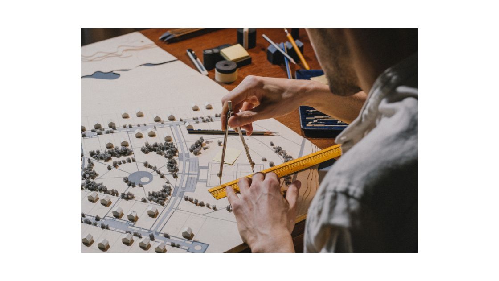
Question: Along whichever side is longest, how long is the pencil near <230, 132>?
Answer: 0.18 meters

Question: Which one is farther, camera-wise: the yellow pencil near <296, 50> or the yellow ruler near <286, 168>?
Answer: the yellow pencil

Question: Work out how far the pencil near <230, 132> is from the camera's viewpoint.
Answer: 1.29 meters

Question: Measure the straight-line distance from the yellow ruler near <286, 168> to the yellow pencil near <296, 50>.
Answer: 0.36 meters

